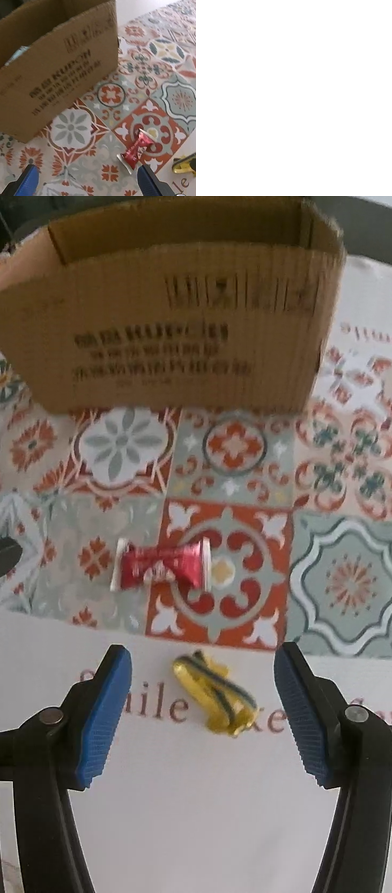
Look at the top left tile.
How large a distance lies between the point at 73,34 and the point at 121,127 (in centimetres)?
15.8

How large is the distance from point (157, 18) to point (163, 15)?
0.030 m

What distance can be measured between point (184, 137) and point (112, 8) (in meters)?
0.225

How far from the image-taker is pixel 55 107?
0.803 ft

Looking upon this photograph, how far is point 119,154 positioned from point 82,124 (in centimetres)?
8.3

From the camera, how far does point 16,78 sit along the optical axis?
6.12 inches

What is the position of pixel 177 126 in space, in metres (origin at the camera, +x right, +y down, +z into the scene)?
(0.136, 0.043, 0.236)

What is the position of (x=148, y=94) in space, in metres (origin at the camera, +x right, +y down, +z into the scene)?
(0.091, -0.009, 0.272)

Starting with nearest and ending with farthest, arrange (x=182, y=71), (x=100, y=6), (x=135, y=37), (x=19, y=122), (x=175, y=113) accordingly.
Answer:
(x=100, y=6) → (x=19, y=122) → (x=175, y=113) → (x=182, y=71) → (x=135, y=37)

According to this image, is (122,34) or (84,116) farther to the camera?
(122,34)

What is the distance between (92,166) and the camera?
0.718 ft

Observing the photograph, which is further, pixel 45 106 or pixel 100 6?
pixel 45 106

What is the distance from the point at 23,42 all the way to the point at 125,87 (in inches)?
8.49

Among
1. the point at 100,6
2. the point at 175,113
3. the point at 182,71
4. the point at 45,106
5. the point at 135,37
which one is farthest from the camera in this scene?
the point at 135,37

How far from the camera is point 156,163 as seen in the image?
210 millimetres

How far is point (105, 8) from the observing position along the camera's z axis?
178 mm

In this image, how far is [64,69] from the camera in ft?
0.672

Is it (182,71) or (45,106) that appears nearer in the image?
(45,106)

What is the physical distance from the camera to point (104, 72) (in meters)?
0.281

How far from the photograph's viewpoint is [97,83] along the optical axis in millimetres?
296

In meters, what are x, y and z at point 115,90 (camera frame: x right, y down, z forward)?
(0.032, -0.013, 0.283)

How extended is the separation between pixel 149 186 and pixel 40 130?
0.715 feet

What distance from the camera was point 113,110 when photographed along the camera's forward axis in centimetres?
26.4
